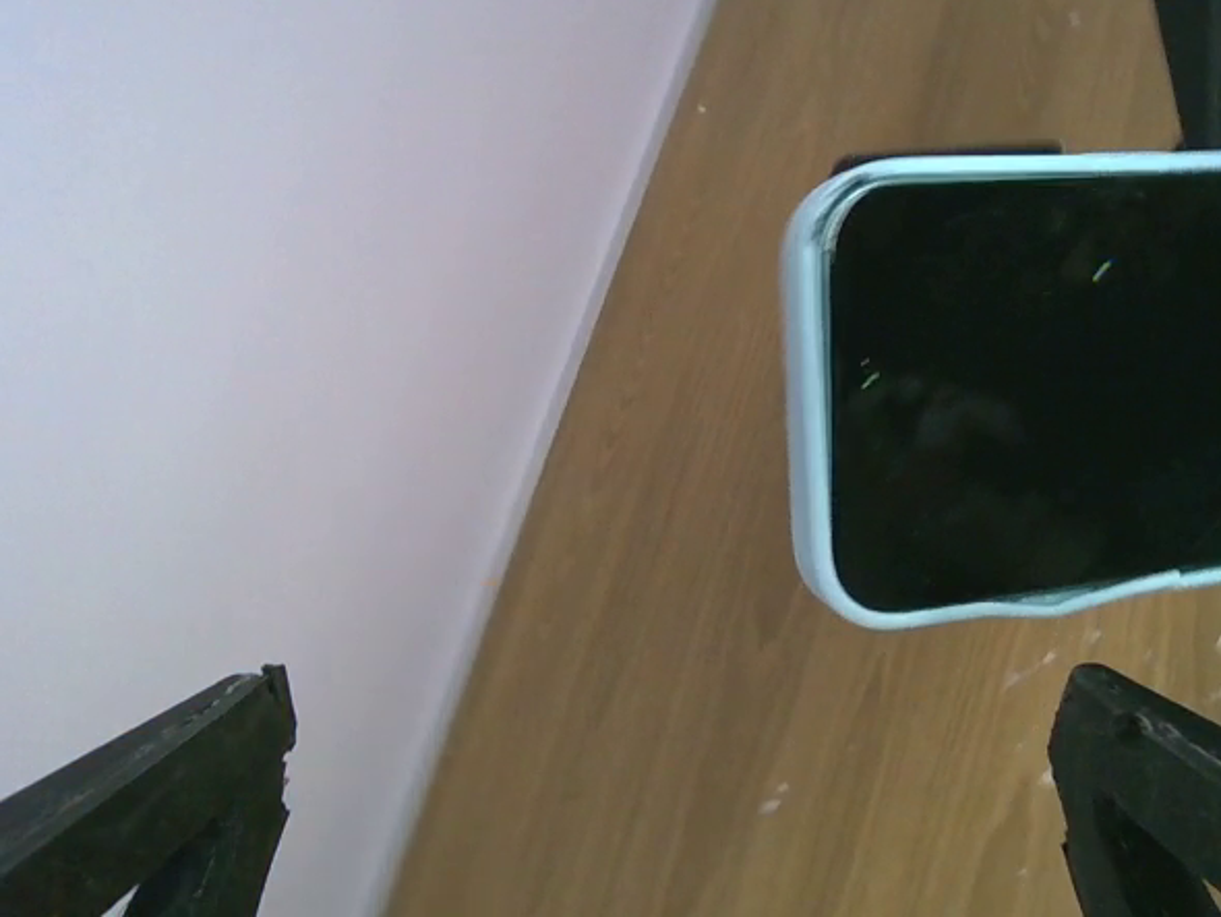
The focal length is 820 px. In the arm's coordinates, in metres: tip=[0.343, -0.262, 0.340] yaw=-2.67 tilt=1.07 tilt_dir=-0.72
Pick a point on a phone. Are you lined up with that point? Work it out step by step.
Phone: at (1056, 394)
Going straight down, the gripper lands at: (1120, 826)
Offset right in the image ≈ 0.045 m, after correcting for the viewing angle (in raw pixels, the point is left of the landing spot)
Offset up in the image ≈ 0.053 m
Image right, in the arm's axes = (cos(yaw), sin(yaw)) = (cos(-2.67), sin(-2.67)) = (-0.891, -0.454)
Image up, in the arm's axes = (-sin(yaw), cos(yaw)) = (0.454, -0.891)
Move = offset right × image right + offset up × image up = 0.045 × (-0.891, -0.454) + 0.053 × (0.454, -0.891) = (-0.016, -0.068) m
Target = tip + move = (0.343, -0.262) + (-0.016, -0.068) = (0.327, -0.330) m
Length of the move = √((-0.016)² + (-0.068)²) = 0.070 m
Lined up (within 0.02 m)? 0.070 ≥ 0.02, so no
